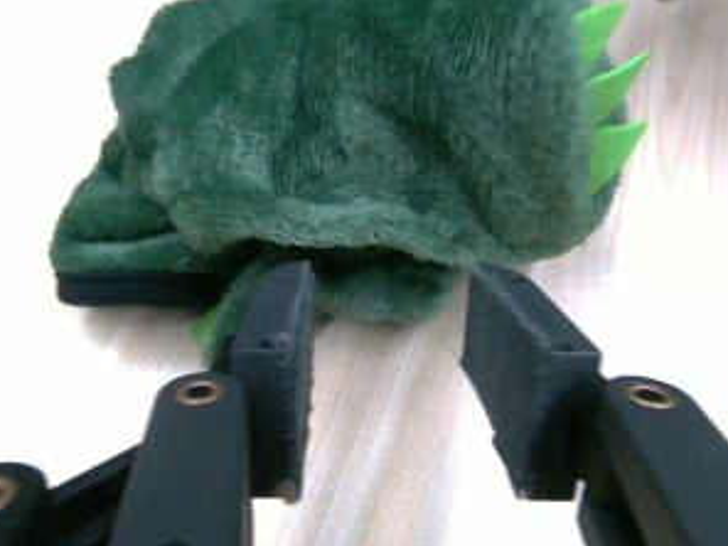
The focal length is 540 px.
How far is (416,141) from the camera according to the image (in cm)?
12.9

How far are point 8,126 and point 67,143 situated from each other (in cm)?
3.1

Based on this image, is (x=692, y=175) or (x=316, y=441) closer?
(x=316, y=441)

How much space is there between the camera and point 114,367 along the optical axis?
16.2 cm

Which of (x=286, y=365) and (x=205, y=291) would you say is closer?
(x=286, y=365)

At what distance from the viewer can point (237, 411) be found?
0.218 feet

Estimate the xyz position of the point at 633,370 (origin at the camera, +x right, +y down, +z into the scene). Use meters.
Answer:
(0.082, 0.030, 0.166)

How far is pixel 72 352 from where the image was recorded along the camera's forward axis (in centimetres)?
16.4

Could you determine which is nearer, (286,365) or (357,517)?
(286,365)

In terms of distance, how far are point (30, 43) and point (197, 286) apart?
184 millimetres

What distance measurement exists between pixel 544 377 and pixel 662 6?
0.904ft

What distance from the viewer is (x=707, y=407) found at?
0.526 feet

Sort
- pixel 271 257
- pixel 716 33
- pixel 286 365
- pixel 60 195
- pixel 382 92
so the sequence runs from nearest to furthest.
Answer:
pixel 286 365 < pixel 382 92 < pixel 271 257 < pixel 60 195 < pixel 716 33

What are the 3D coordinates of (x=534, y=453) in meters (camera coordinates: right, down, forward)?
(0.025, 0.027, 0.079)

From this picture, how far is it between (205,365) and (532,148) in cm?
11.1

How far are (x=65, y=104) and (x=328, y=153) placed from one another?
159 millimetres

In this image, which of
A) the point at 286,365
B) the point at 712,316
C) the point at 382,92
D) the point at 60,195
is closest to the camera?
the point at 286,365

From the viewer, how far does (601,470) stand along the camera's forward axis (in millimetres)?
71

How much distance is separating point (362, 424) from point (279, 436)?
8.2cm

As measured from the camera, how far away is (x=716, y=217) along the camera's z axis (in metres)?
0.199

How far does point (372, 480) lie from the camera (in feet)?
0.481

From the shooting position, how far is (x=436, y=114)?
0.122m

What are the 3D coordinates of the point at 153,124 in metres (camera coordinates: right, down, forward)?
(-0.055, -0.039, 0.136)
